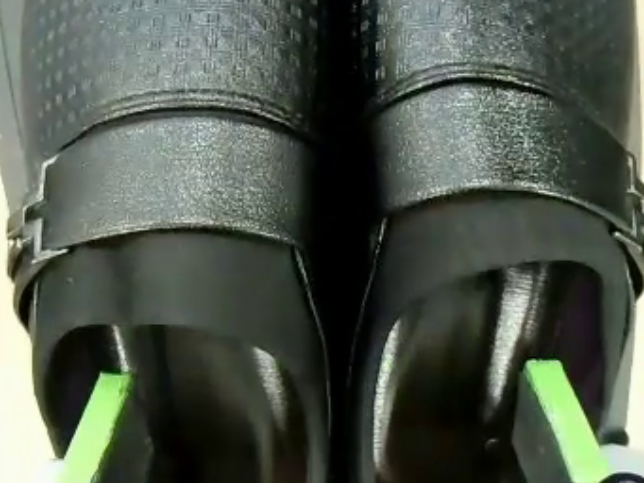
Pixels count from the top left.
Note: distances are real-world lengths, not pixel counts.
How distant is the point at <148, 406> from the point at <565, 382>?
0.078 m
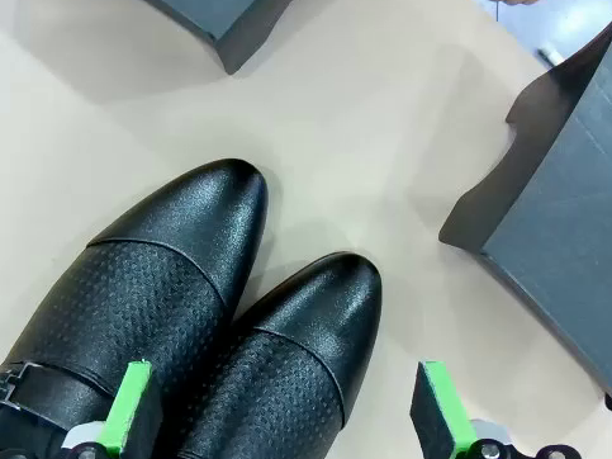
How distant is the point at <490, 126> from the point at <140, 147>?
0.247 m
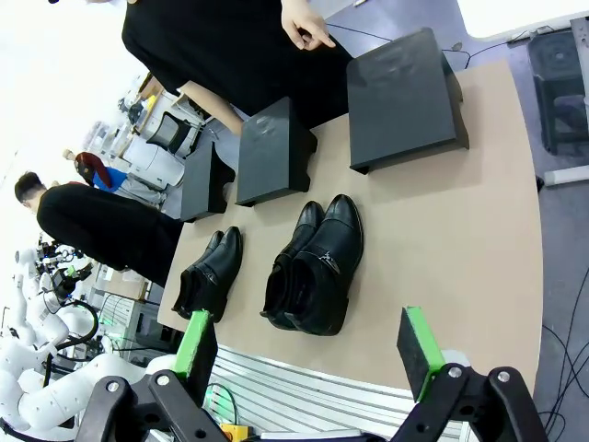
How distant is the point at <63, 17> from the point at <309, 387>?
6.458 m
